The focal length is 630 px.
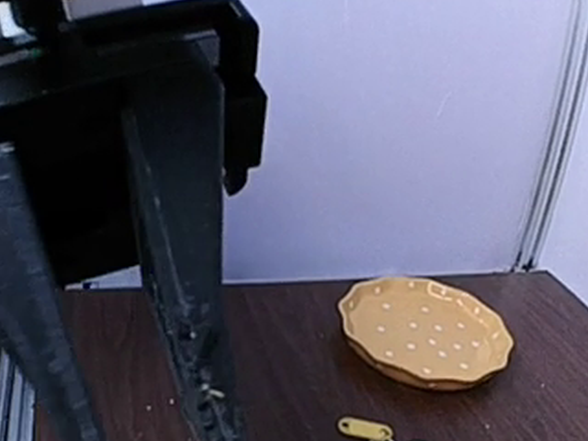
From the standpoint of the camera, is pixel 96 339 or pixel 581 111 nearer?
pixel 96 339

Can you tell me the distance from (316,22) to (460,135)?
0.256 meters

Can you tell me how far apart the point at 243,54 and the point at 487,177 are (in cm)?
76.8

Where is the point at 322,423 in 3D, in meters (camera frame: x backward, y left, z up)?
(-0.532, -0.028, -0.178)

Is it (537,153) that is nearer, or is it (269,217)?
(269,217)

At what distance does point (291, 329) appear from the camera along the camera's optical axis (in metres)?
0.659

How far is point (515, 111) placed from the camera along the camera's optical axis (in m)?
0.830

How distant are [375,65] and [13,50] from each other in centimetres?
65.2

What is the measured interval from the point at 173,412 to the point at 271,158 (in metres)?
0.346

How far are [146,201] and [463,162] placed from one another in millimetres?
775

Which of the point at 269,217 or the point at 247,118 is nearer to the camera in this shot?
the point at 247,118

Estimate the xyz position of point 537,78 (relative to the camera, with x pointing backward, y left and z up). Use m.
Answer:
(-0.819, -0.343, 0.199)

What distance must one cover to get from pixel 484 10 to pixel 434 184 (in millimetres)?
243

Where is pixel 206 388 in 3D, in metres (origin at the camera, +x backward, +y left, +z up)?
(-0.115, 0.016, -0.032)

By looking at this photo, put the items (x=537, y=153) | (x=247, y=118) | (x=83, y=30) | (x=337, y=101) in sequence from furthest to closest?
(x=537, y=153) > (x=337, y=101) > (x=247, y=118) > (x=83, y=30)

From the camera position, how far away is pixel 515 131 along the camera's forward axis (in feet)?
2.772

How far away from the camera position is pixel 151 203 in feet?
0.374

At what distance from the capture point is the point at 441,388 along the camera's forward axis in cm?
58.7

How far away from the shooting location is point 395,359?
61.8 cm

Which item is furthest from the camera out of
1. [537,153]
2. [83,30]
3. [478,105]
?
[537,153]

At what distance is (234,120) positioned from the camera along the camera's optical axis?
165 mm

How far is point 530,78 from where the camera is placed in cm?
81.6

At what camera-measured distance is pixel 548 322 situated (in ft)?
2.444
